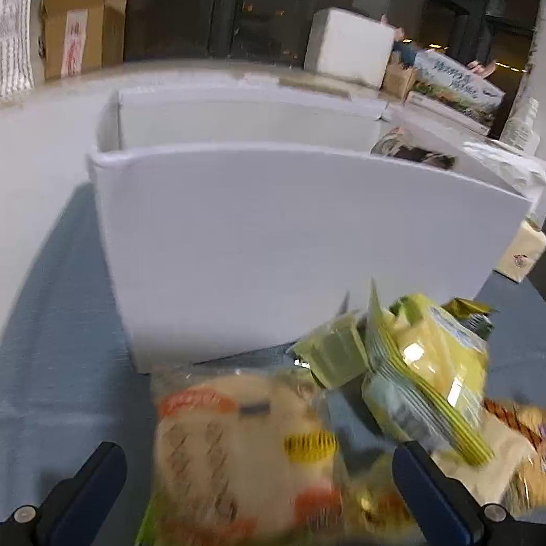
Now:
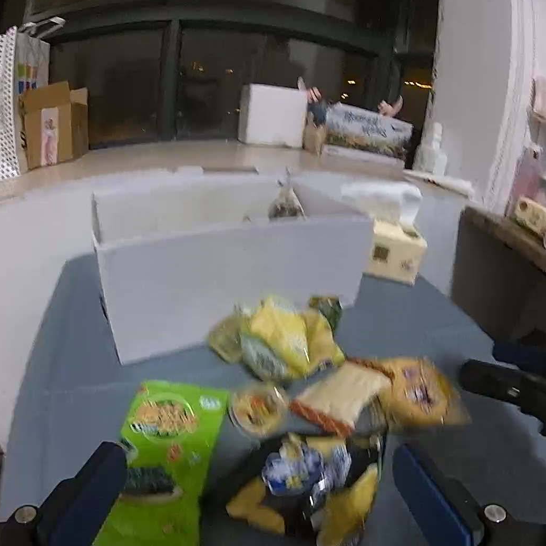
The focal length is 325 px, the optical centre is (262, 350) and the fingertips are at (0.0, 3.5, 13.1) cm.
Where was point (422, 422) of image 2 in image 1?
out of view
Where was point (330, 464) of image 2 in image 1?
out of view
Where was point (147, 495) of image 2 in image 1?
out of view
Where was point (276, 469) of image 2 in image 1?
out of view
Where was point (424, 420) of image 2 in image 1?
out of view
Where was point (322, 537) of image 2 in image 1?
out of view
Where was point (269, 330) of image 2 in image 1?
[431, 369]
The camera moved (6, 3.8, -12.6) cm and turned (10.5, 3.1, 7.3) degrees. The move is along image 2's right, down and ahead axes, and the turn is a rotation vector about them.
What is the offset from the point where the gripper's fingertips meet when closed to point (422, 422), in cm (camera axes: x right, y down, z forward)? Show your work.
Same point in image 1: out of view, so can't triangulate
Depth ~ 25.2 cm
Right of the camera ~ 13.9 cm
Down from the camera ~ 6.2 cm
Offset = (right, down, depth) - fingertips = (13.9, 6.2, 25.2) - (0.0, 3.5, 13.1) = (13.9, 2.7, 12.1) cm
If I closed now, would that point be between the fingertips? no
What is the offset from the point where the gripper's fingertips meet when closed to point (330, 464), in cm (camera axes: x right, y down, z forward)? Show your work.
Same point in image 1: out of view, so can't triangulate
Depth ~ 17.2 cm
Right of the camera ~ 3.8 cm
Down from the camera ~ 6.4 cm
Offset = (right, down, depth) - fingertips = (3.8, 6.4, 17.2) - (0.0, 3.5, 13.1) = (3.8, 2.9, 4.1) cm
If I closed now, would that point be between the fingertips? no
